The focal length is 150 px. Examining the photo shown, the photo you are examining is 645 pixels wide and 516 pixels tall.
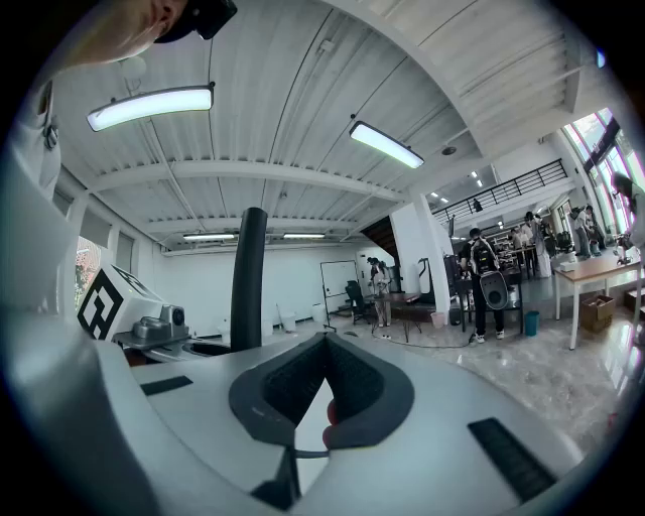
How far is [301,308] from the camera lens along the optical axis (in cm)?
475.9

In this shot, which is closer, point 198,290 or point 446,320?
point 446,320

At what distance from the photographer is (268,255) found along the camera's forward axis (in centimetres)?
461.3

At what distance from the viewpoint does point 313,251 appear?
5347 millimetres

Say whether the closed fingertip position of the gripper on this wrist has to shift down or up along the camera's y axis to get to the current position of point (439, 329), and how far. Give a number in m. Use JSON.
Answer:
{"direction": "down", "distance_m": 1.192}

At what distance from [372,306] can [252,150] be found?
4174 millimetres

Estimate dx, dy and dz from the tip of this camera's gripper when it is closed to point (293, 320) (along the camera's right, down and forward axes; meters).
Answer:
(-0.904, 1.668, 3.954)

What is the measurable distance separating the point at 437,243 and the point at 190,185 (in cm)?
433.8

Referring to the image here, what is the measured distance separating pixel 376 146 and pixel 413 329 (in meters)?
3.070

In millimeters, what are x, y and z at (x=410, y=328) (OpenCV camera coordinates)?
(1676, 1355, 2652)

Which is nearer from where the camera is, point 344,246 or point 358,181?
point 358,181

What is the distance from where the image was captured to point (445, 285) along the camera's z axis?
2.407 meters

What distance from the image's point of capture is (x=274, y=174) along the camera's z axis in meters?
1.797

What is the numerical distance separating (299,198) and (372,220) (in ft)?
6.722

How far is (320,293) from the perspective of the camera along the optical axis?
5156 millimetres

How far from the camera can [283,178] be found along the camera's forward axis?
1907mm

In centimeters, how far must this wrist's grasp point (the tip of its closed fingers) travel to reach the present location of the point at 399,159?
218.9

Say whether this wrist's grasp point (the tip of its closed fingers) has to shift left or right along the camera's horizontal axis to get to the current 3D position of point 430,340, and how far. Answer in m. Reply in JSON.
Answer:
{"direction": "right", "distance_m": 1.665}

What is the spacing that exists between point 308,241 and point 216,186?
3.317 m

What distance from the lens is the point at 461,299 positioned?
6.205ft

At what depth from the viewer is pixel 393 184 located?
8.900ft

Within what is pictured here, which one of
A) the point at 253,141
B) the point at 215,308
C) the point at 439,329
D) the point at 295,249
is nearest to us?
the point at 253,141

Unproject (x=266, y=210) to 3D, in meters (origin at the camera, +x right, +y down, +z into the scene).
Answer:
(-1.258, -1.050, 3.006)

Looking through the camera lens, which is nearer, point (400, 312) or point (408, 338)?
point (408, 338)

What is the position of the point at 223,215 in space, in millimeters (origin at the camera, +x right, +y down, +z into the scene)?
(-2184, -949, 2804)

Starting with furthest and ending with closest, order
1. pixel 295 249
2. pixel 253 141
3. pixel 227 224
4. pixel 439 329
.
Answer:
pixel 295 249 > pixel 227 224 > pixel 439 329 > pixel 253 141

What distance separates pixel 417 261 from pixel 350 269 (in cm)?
177.2
